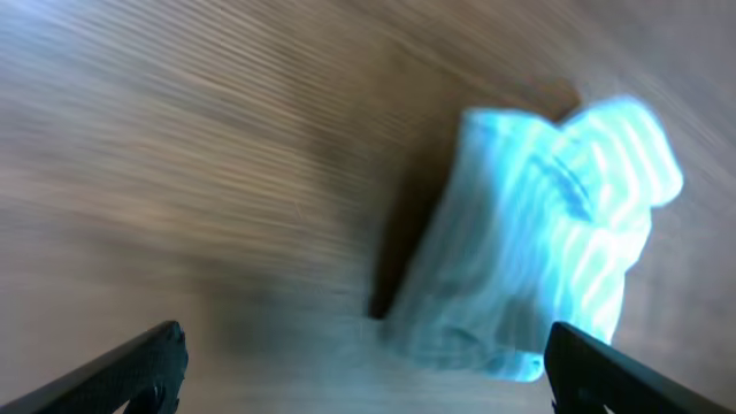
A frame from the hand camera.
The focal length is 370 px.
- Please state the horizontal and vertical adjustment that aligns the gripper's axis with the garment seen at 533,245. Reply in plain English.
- Go 8.0 centimeters right and 2.3 centimeters down.
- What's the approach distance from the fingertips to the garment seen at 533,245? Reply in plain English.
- The garment seen at 533,245: 8.2 centimeters.
